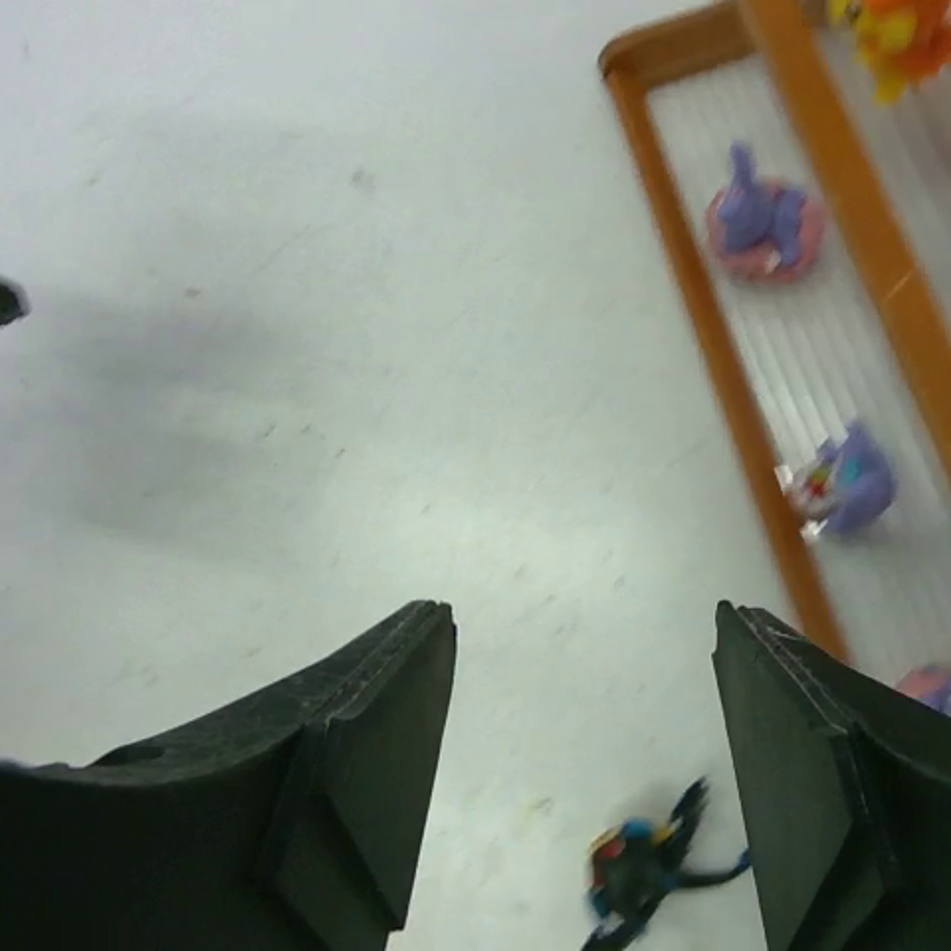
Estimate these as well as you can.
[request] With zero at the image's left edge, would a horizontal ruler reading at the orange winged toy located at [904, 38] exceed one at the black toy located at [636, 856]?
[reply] yes
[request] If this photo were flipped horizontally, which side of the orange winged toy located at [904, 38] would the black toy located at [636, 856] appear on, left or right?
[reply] right
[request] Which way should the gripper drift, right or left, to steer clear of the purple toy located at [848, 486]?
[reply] left
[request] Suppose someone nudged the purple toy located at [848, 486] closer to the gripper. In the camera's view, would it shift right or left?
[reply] left
